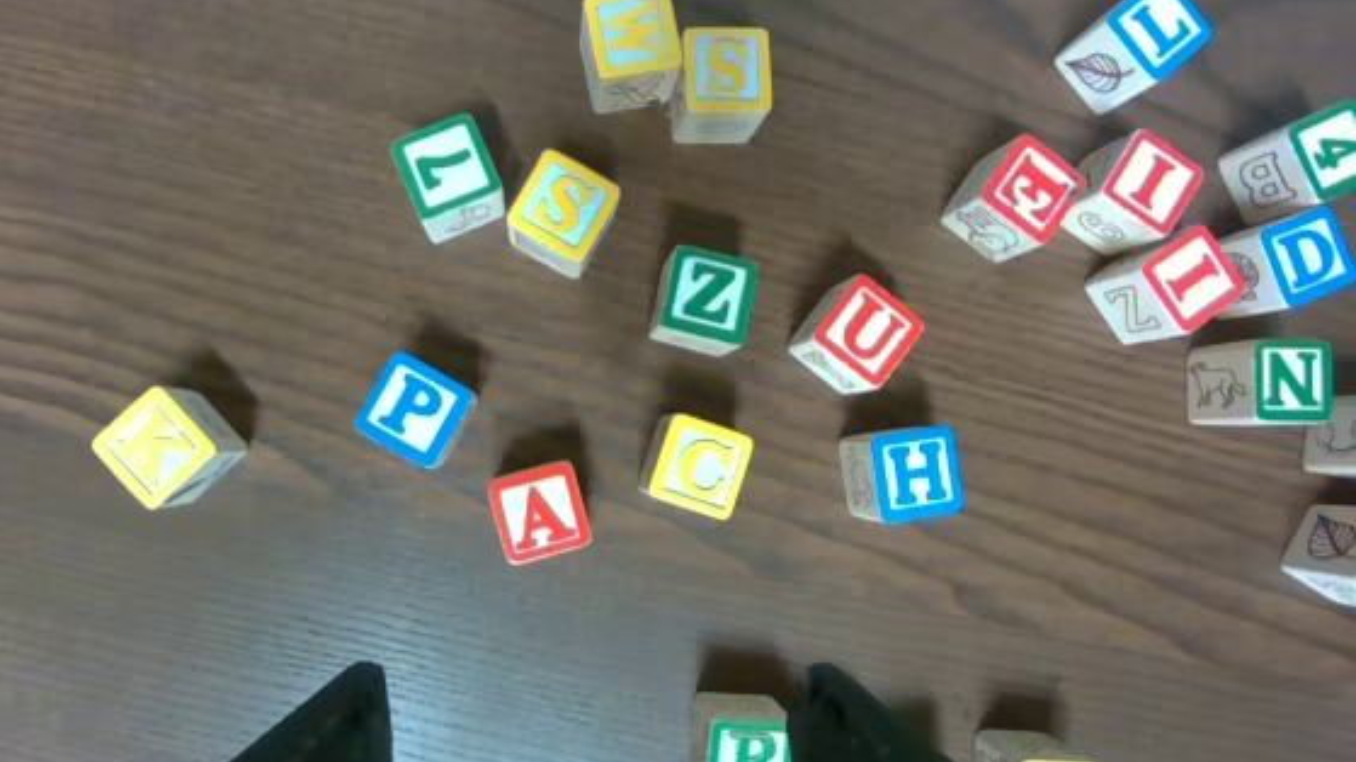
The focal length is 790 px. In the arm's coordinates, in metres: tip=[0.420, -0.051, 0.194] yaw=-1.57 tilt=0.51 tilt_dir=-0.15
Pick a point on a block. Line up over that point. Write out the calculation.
Block: at (539, 508)
Going straight down, the gripper lands at: (540, 556)
Offset right in the image ~ 0.000 m
Offset up in the image ~ 0.016 m
Image right, in the arm's axes = (cos(yaw), sin(yaw)) = (cos(-1.57), sin(-1.57)) = (0.001, -1.000)
Image up, in the arm's axes = (-sin(yaw), cos(yaw)) = (1.000, 0.001)
Move = offset right * image right + offset up * image up = 0.000 * (0.001, -1.000) + 0.016 * (1.000, 0.001) = (0.016, 0.000) m
Target = tip + move = (0.420, -0.051) + (0.016, 0.000) = (0.436, -0.051) m
Distance to move = sqrt(0.016**2 + 0.000**2) = 0.016 m
Lined up before the move (within 0.02 m)? 0.016 < 0.02, so yes
